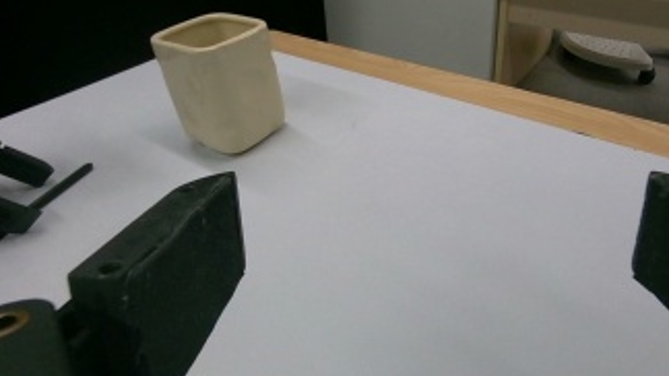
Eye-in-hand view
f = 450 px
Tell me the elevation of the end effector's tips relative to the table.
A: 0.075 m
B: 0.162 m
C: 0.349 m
B
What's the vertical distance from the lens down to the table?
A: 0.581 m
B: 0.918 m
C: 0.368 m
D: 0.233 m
D
